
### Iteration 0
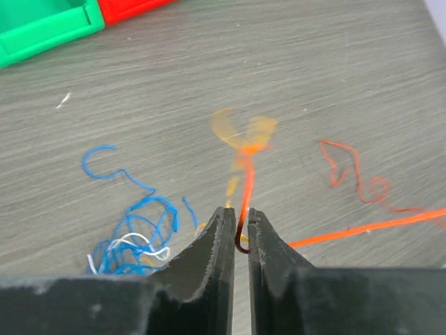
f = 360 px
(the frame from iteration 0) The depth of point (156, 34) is 46.6 centimeters.

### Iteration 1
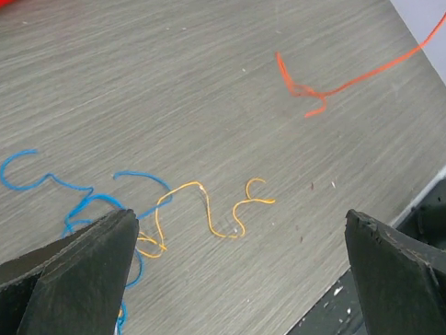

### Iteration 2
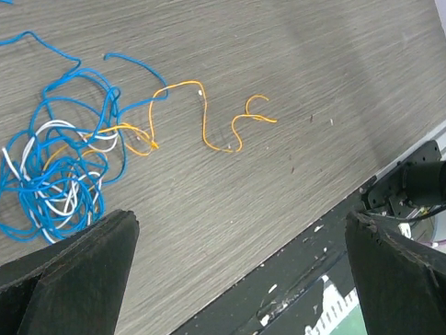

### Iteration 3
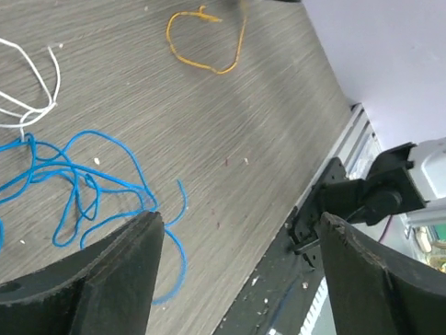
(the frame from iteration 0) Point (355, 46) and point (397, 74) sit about 9.1 centimeters from each other.
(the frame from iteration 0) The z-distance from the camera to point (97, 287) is 3.4 centimeters.
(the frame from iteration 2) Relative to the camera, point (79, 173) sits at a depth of 28.2 centimeters.
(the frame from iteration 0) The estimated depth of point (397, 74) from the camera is 59.5 centimeters.
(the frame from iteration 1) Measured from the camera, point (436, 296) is 7.6 centimeters away.
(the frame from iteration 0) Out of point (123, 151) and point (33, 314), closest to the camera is point (33, 314).
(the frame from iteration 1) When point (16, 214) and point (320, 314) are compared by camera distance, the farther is point (320, 314).
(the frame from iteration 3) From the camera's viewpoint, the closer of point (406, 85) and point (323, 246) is point (323, 246).
